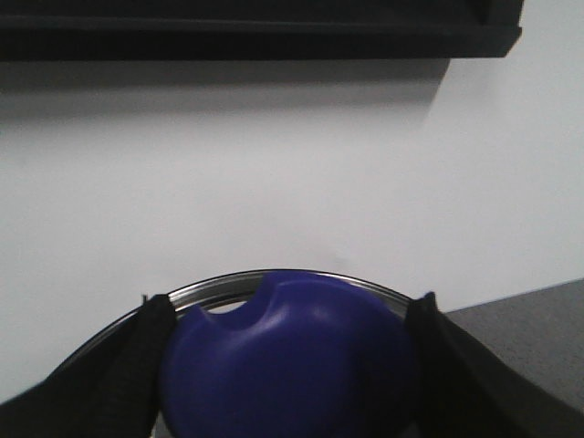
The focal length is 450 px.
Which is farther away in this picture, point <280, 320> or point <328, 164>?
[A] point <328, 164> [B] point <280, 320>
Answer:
A
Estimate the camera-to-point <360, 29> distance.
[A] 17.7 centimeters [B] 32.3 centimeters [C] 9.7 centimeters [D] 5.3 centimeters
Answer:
B
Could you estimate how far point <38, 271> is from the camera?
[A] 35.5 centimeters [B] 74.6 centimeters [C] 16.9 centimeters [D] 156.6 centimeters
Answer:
A
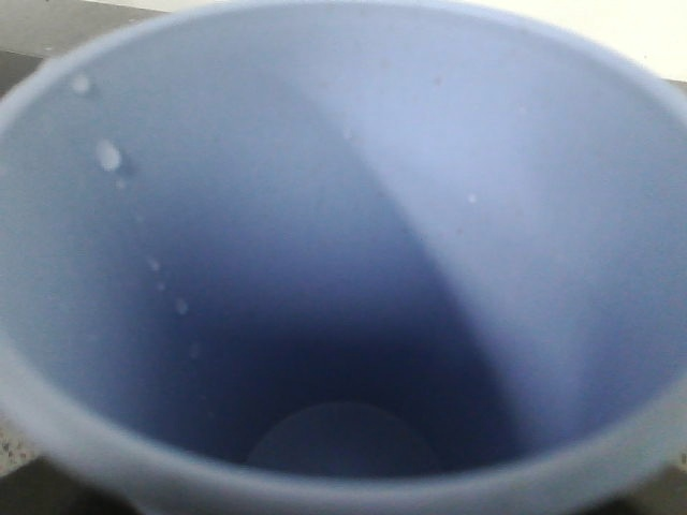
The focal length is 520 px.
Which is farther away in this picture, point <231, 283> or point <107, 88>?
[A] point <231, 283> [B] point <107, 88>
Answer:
A
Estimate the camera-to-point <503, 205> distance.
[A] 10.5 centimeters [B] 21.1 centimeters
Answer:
A
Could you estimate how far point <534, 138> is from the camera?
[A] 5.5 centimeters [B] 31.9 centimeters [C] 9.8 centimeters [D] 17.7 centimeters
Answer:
C
